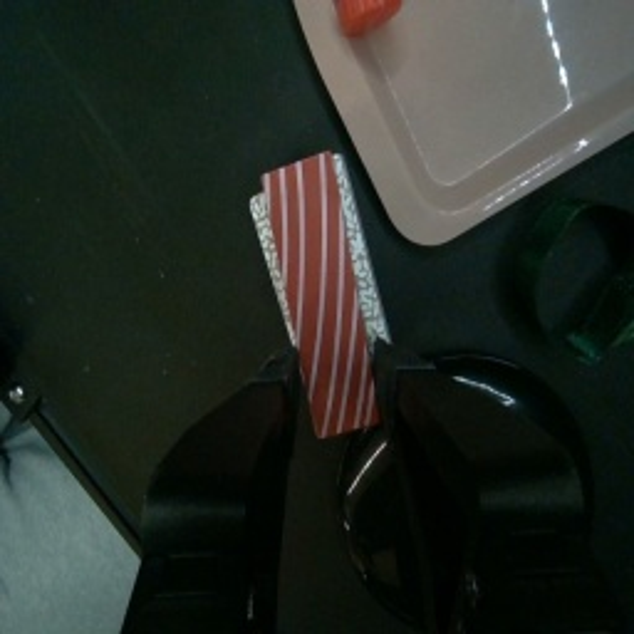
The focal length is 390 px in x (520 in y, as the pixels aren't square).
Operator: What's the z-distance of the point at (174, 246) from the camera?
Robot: Around 18 cm.
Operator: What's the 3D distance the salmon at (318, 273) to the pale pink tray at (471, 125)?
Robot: Around 7 cm.
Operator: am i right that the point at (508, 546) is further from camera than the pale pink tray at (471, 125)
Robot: No.
